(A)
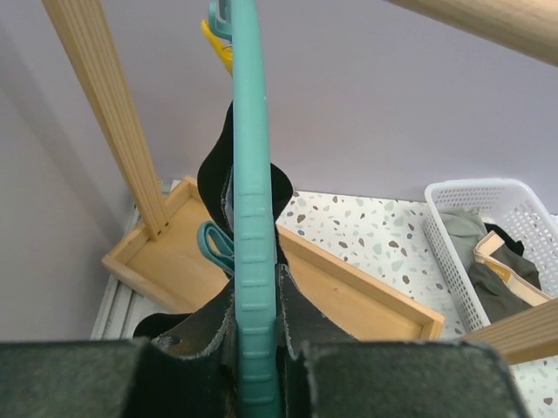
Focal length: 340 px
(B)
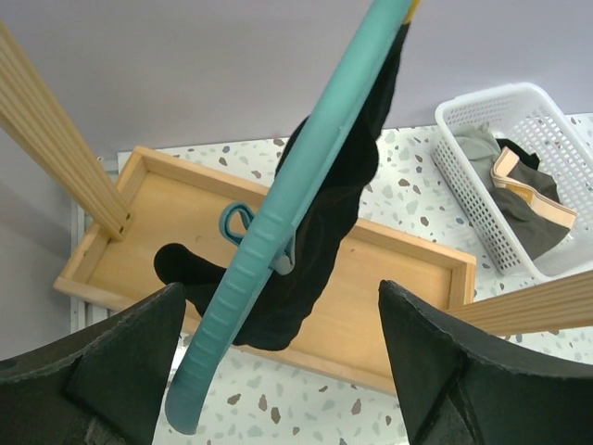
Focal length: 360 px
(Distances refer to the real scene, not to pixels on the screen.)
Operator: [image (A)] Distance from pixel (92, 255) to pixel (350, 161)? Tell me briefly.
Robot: Just about 521 mm.
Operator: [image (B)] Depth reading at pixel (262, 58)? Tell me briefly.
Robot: Looks like 494 mm.
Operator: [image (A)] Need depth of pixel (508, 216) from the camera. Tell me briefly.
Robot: Looks like 780 mm.
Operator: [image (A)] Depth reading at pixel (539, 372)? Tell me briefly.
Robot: It's 624 mm away.
